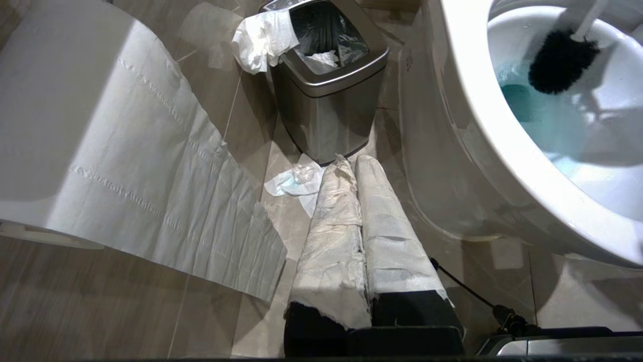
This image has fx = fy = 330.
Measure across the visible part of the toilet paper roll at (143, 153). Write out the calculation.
True size ≈ 10.5 cm
Edge pixels: (115, 248), (172, 57)
Size in pixels = sqrt((172 - 115)^2 + (248 - 57)^2) = 199 px
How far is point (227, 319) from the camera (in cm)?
61.8
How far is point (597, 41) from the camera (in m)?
0.521
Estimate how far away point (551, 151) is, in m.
0.533
